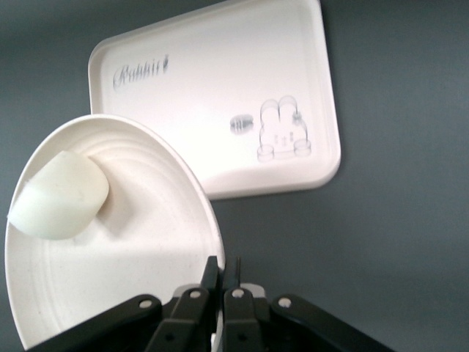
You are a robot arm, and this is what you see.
**Which of the tray and the bun is at the front, depth-wise?
[A] the tray
[B] the bun**
[B] the bun

**width of the bun?
[A] 9.6 centimetres
[B] 5.9 centimetres
[C] 15.6 centimetres
[D] 3.6 centimetres**
[B] 5.9 centimetres

**How far are the tray at column 220, row 96 and the bun at column 59, row 195 from each other?
[A] 21.4 centimetres
[B] 11.7 centimetres
[C] 39.2 centimetres
[D] 71.9 centimetres**
[A] 21.4 centimetres

